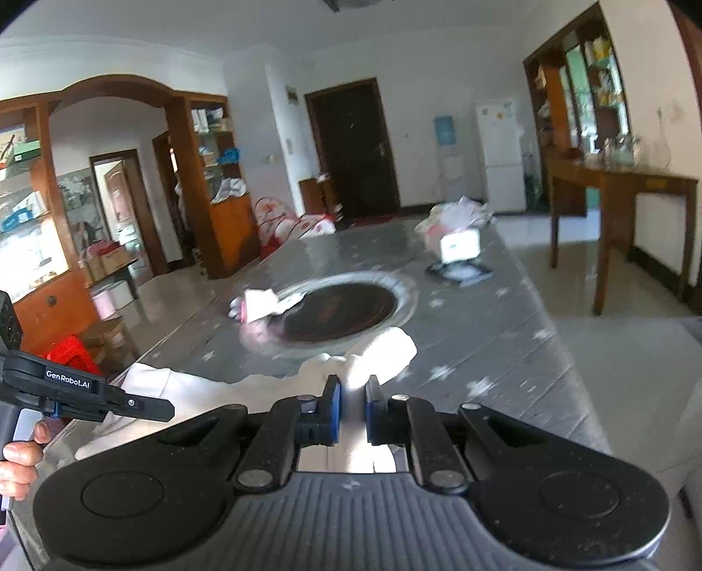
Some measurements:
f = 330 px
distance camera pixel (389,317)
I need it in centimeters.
Pixel (389,317) has a depth from the camera of 50.7 cm.
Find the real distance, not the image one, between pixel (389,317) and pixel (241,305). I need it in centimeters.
The segment joining pixel (389,317) and pixel (241,305) has a length of 28.0 cm.
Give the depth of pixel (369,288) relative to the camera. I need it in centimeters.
The distance from the camera to pixel (369,288) is 62.3 cm.
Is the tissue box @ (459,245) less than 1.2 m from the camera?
Yes
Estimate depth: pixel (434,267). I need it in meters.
The distance from the camera to pixel (434,267) is 0.636 m.
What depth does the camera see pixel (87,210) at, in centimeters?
In this image, the depth of pixel (87,210) is roughly 336.5 cm.
